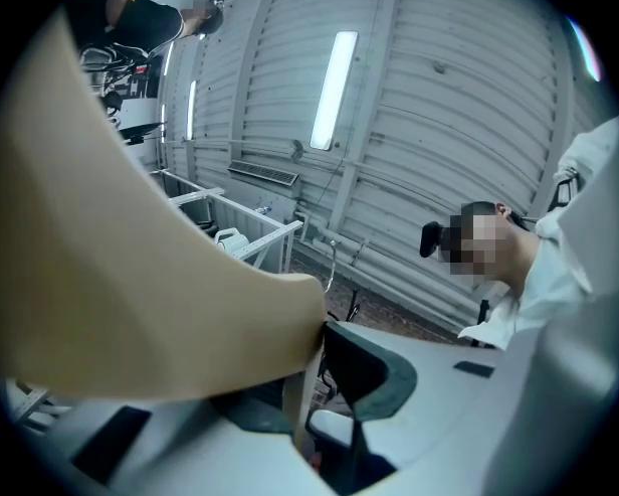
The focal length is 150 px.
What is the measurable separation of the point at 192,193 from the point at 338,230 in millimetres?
1574

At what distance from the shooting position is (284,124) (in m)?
1.643

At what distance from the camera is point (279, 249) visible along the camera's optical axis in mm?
1044

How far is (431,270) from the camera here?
1.472 metres

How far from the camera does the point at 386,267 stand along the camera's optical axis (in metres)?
1.428

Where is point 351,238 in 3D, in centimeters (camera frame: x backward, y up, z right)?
(-183.5, 11.2, 51.5)

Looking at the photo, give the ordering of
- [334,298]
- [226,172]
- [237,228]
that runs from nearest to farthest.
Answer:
[237,228], [334,298], [226,172]

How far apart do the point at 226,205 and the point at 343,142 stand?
1.357 metres

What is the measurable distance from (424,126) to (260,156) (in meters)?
2.129

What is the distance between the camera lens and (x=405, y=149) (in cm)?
117.1

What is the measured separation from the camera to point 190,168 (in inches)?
118.26

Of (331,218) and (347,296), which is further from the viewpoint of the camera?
(331,218)

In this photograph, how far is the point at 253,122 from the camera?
1844 millimetres

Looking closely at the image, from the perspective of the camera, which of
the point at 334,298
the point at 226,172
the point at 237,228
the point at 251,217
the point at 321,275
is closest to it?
the point at 251,217

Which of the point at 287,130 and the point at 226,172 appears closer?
the point at 287,130

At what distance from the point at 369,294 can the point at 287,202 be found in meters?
1.373

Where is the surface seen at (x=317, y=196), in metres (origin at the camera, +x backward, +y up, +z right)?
(-1.880, 0.657, 0.097)

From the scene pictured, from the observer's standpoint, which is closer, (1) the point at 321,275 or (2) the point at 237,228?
(2) the point at 237,228

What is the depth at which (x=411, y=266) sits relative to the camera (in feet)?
5.179

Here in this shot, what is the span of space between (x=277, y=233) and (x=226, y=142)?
2664 mm

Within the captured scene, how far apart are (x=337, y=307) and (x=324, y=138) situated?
152.1 cm

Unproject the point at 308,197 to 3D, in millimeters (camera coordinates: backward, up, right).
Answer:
(-1943, 665, -6)

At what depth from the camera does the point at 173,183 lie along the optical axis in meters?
1.676
